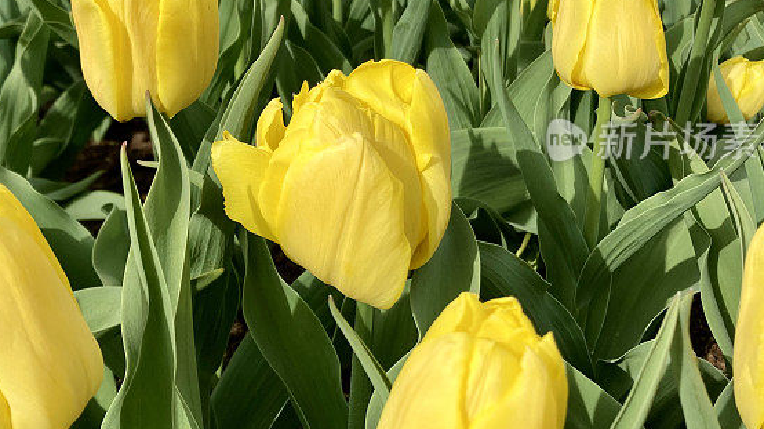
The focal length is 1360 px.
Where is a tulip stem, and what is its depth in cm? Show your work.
Position in the image: (597, 171)
Edge pixels: (589, 244), (604, 97)
Size in the image = √((604 − 589)² + (244 − 97)²) = 148 px
True size ≈ 7.0 cm
Distance = focal length × true size / size in the image = 1360 × 7.0 / 148 = 64.3 cm
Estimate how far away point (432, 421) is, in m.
0.46
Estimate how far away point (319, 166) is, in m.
0.50
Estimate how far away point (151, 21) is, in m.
0.61
